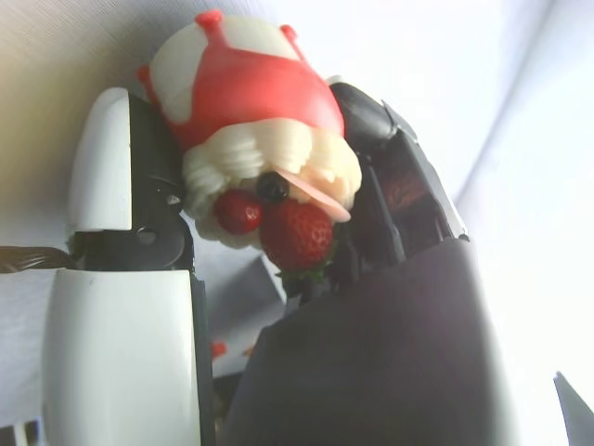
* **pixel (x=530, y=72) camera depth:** 24.4 centimetres.
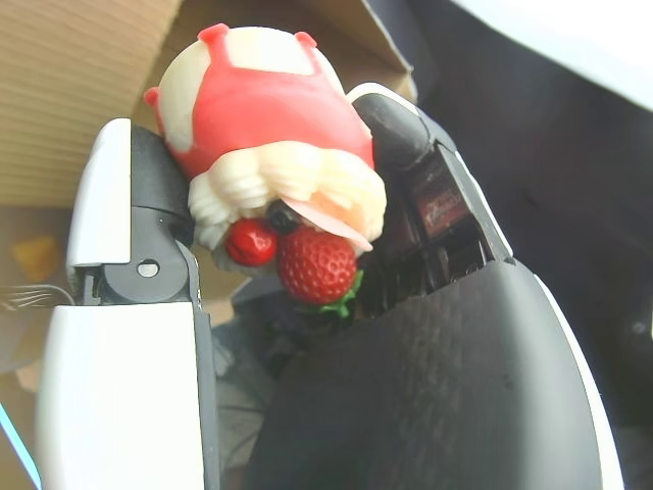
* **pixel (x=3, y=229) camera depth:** 26.9 centimetres.
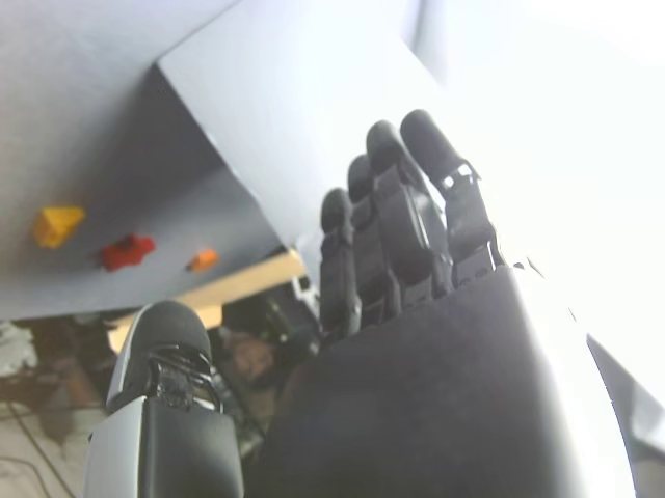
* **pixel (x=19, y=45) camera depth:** 17.5 centimetres.
